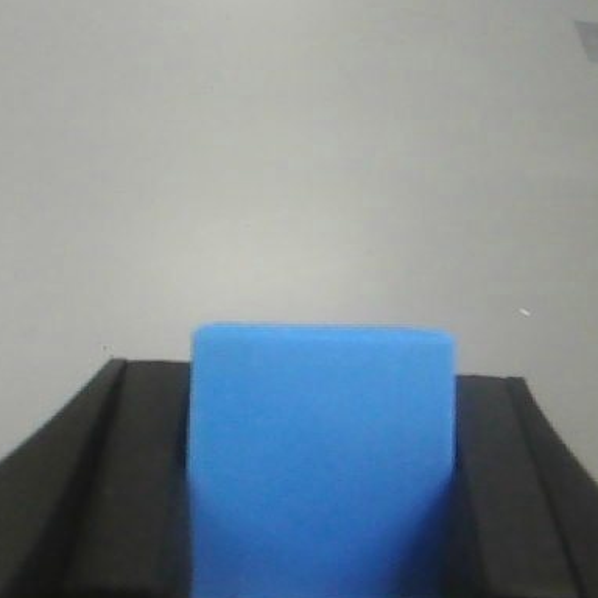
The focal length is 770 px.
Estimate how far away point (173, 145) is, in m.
1.378
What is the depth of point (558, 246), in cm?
143.2
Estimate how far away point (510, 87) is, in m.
1.678
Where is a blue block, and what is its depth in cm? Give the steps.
Location: (321, 466)
Edge pixels: (189, 464), (453, 464)
Apparent size = 453 - 189 = 264 px
Real size ≈ 3.3 cm
Distance = focal length · real size / apparent size = 770 · 3.3 / 264 = 9.6 cm
